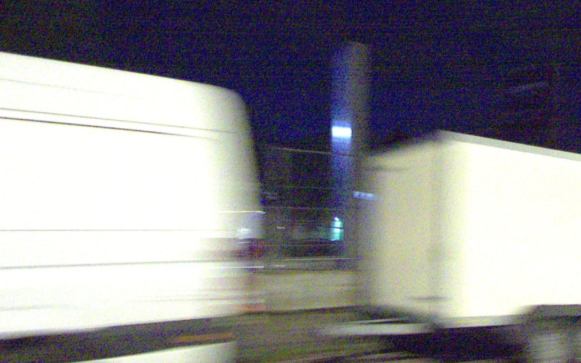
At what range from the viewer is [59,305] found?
3.55 meters

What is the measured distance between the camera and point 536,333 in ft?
17.3

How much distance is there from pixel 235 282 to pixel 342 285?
5178mm

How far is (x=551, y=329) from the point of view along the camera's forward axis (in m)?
5.37

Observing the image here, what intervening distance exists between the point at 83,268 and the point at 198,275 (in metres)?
0.78

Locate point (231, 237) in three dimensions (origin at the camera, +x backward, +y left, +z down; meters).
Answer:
(-4.17, 0.45, 0.42)

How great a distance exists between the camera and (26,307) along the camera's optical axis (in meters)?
3.46

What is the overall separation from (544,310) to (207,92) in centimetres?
408

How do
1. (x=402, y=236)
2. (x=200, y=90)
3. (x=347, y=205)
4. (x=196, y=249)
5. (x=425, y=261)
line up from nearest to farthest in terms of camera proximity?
(x=196, y=249) → (x=200, y=90) → (x=425, y=261) → (x=402, y=236) → (x=347, y=205)

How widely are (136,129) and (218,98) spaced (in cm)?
65

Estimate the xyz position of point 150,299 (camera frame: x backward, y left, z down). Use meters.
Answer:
(-3.78, 0.99, 0.81)

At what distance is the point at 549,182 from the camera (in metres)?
5.79

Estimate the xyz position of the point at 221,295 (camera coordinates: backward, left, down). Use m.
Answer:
(-4.04, 0.53, 0.84)

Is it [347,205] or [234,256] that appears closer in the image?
[234,256]

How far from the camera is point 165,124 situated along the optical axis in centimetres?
412

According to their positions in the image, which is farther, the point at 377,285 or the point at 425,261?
the point at 377,285

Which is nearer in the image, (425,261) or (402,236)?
(425,261)

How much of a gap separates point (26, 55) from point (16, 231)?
3.88 ft

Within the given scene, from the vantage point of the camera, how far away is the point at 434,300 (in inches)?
205

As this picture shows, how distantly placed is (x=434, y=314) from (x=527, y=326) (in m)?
1.07

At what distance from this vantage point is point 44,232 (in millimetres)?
3600

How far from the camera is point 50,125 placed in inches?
147

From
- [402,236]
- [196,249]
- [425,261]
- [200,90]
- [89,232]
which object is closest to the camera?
[89,232]
